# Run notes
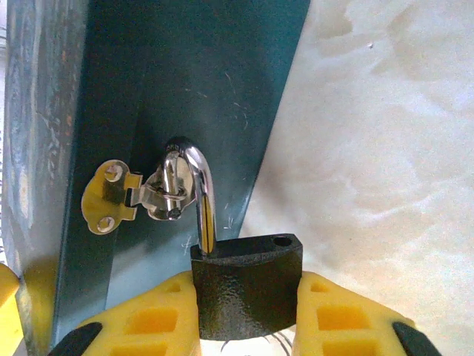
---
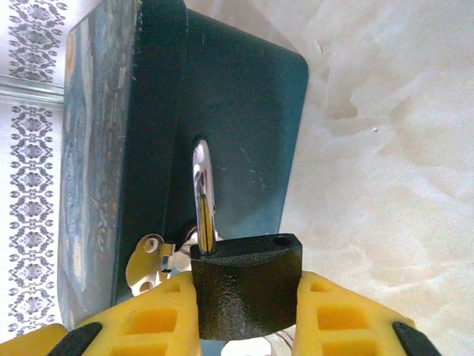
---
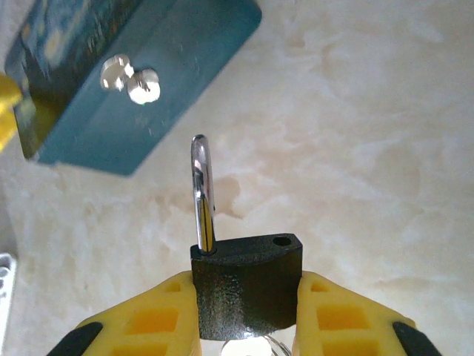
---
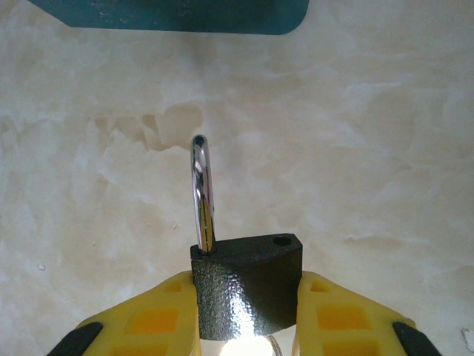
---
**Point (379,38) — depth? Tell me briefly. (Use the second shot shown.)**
Roughly 10.0 centimeters.

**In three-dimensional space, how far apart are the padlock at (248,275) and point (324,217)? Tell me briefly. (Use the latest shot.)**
I get 6.2 centimeters.

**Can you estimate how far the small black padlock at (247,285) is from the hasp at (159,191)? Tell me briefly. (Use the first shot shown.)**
I get 3.7 centimeters.

